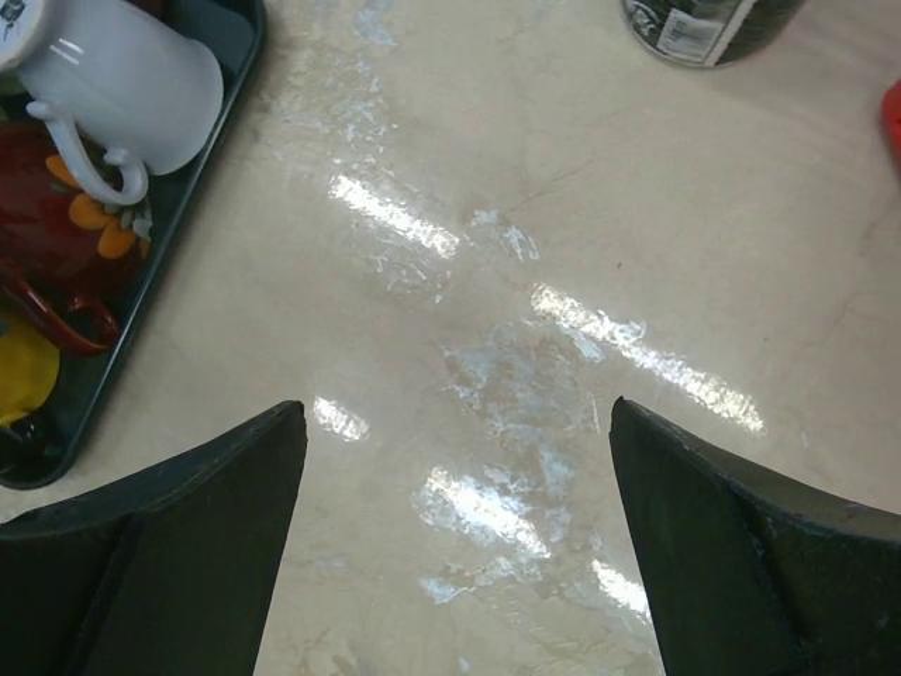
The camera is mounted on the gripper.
Operator: Suppose a calibration error shifted a marker from the dark can @ 701,34 to the brown mug @ 73,252. In which direction is the shift, left or right?
Robot: left
Operator: Viewed from the camera, which direction does the handle @ 58,120 move if it trades places with the dark can @ 701,34: right or left?
Robot: right
Operator: Is the brown mug @ 73,252 closer to the image's left edge than to its right edge?
Robot: yes
Operator: If this photo were flipped upside down, would the brown mug @ 73,252 appear below the handle @ 58,120?
Robot: no
Operator: If this photo were rotated 180 degrees, which would then sit nearer the top edge, the brown mug @ 73,252 or the dark can @ 701,34?
Robot: the brown mug
